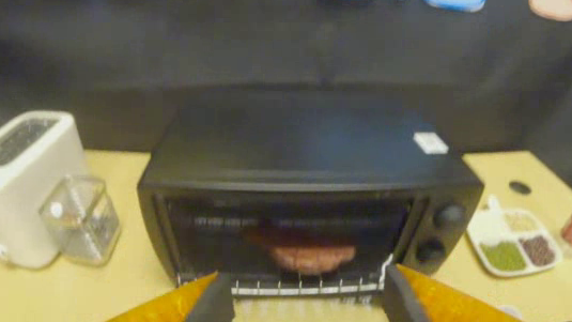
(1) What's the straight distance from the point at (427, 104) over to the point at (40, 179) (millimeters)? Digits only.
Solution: 702
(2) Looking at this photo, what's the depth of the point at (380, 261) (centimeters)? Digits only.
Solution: 39.3
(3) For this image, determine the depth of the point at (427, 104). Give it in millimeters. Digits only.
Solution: 652
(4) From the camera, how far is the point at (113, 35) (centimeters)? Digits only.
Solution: 52.8
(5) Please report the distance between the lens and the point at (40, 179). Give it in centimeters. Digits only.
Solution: 37.8
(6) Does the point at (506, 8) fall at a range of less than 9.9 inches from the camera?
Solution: no
